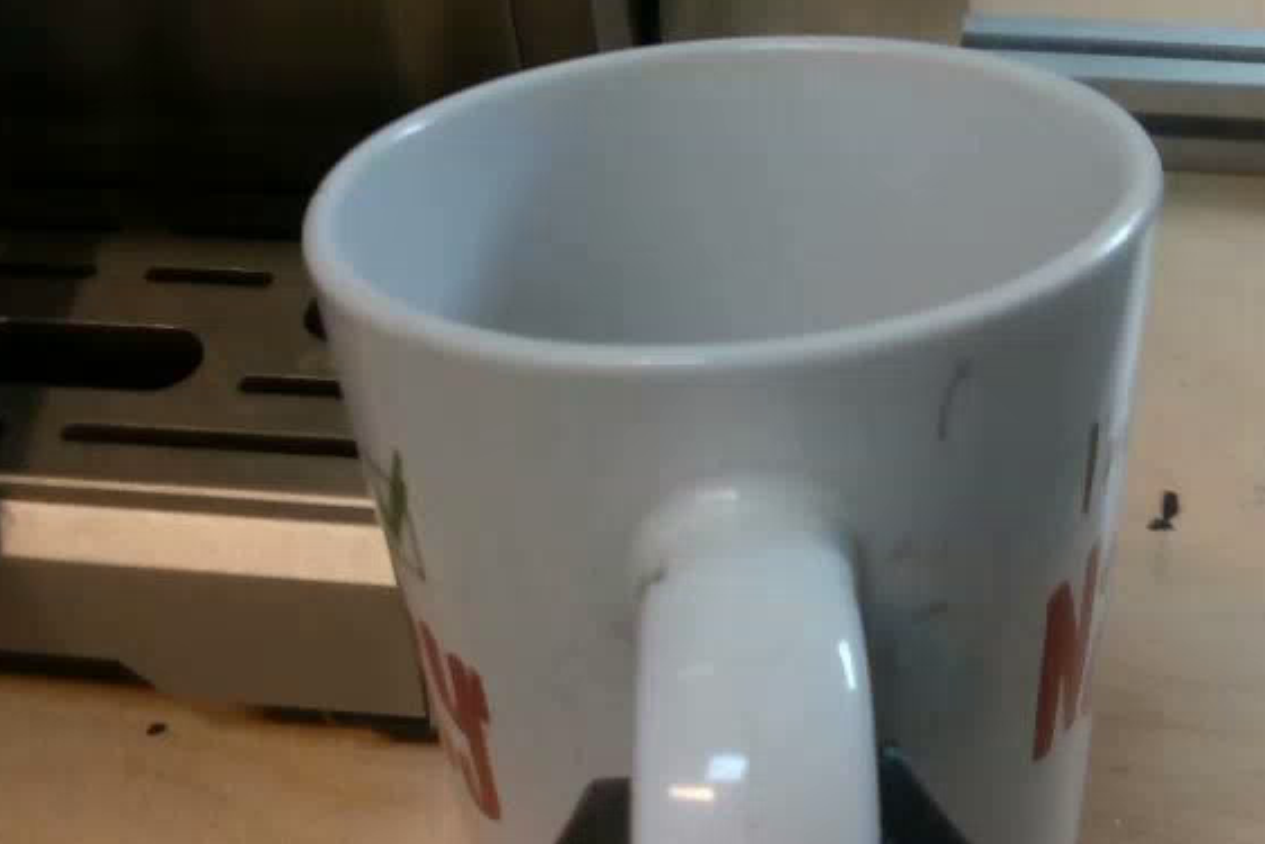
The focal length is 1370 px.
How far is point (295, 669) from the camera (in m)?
0.287
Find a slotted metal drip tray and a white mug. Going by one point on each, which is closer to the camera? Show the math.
Slotted metal drip tray: at (178, 530), depth ≈ 27.5 cm
White mug: at (773, 419), depth ≈ 11.0 cm
Compare the depths: 11.0 < 27.5
Closer: white mug
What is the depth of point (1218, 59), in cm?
40.3
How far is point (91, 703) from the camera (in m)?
0.315
